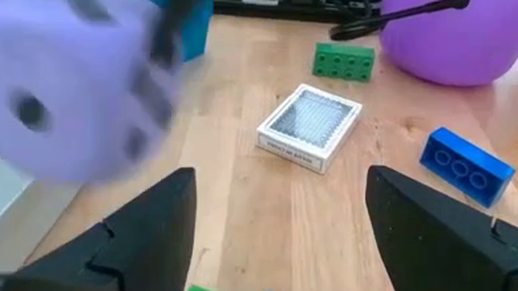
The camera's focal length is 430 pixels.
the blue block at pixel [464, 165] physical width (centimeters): 3.7
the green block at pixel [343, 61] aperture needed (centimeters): 3.6
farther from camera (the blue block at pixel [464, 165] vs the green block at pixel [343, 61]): green block
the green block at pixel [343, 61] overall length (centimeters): 6.1
